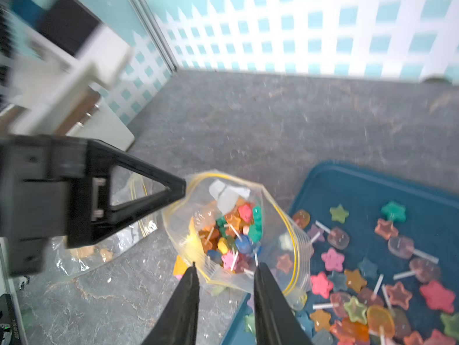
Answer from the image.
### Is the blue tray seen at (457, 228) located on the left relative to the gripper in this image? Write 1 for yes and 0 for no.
0

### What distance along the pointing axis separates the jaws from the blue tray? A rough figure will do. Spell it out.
Five inches.

